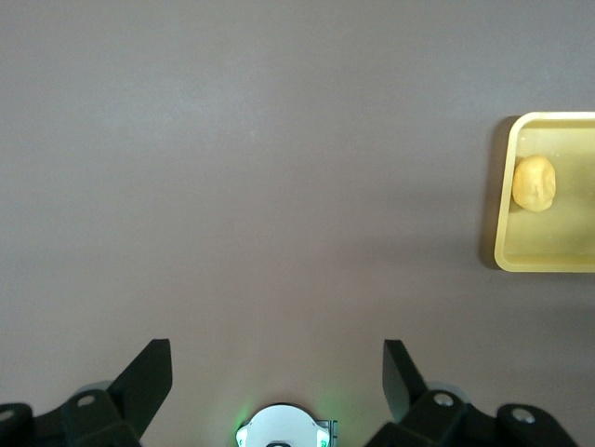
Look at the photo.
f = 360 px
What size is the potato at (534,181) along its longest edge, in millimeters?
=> roughly 89 millimeters
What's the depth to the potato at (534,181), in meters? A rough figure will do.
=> roughly 0.56 meters
